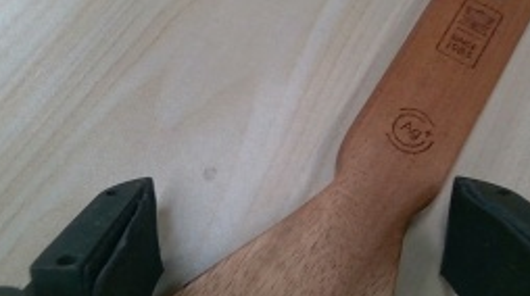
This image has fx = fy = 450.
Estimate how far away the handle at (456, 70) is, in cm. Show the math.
Actual span: about 2.4 cm
Edges: (405, 43), (491, 89)
Span in the image = sqrt((491 - 405)^2 + (89 - 43)^2) = 98 px
Distance from the camera = focal length * actual span / span in the image = 450 * 2.4 / 98 = 11.0 cm
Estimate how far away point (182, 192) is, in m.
0.109
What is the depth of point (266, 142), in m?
0.114
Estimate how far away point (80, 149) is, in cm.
11.3
